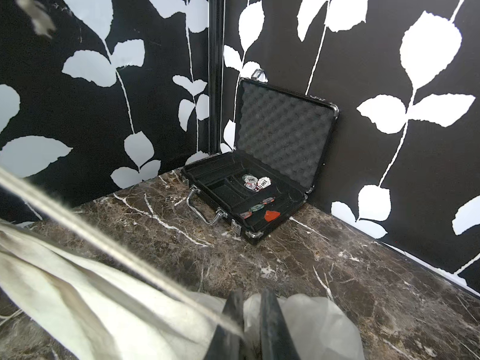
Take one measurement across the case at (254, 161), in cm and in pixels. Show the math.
True span ≈ 34.0 cm
Opposite edges: (228, 222), (287, 90)
Apparent span = √((287 - 228)² + (222 - 90)²) = 145 px
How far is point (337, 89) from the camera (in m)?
0.468
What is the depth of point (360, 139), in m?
0.475
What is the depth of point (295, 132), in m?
0.527
